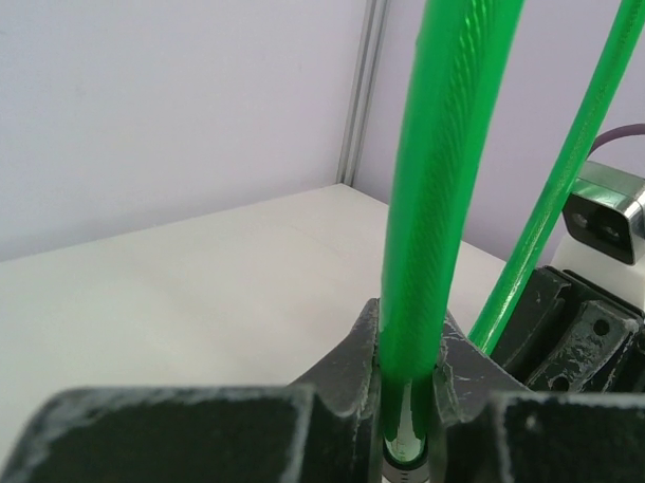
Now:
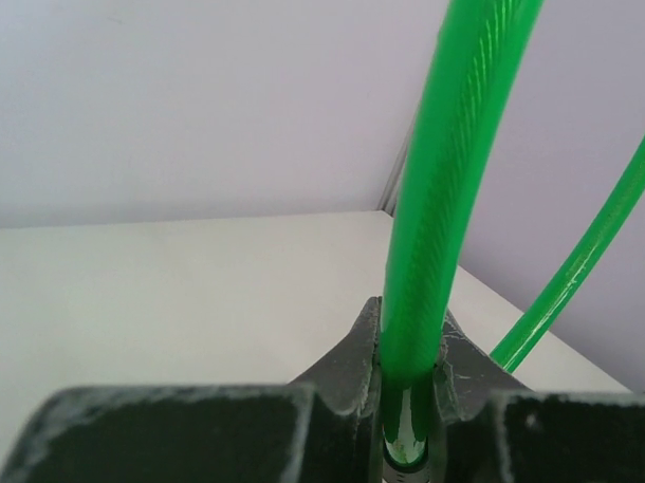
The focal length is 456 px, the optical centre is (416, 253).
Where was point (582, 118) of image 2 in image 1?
[523, 53]
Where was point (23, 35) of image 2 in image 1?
out of view
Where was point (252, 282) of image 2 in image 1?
[219, 282]
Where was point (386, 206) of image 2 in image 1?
[344, 178]
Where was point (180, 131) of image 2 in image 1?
[109, 142]
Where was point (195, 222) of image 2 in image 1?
[149, 233]
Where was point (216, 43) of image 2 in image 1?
[123, 42]
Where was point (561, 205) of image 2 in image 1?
[518, 145]
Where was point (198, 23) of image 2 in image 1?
[97, 23]
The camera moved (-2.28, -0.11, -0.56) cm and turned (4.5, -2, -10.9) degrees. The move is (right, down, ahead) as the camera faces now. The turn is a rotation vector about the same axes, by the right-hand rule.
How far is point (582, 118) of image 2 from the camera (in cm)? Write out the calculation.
Match in image 1: (523, 53)
Lens distortion: small
Without the rotation = (523, 53) rotated by (-4.5, 2, 10.9) degrees = (569, 117)
Shift in x = 569 - 582 = -13 px
Pixels from centre = 569 - 416 = 153 px
Depth = (focal length * move right - pixels from centre * move ahead) / shift = (456 * (-2.28) - 153 * (-0.56)) / (-13) = (-1039.68 - (-85.68)) / (-13) = -954 / (-13) = 73.4 cm
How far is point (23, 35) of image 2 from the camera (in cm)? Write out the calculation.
Match in image 1: out of view, so can't triangulate
Depth by eye ≈ 40.9 cm
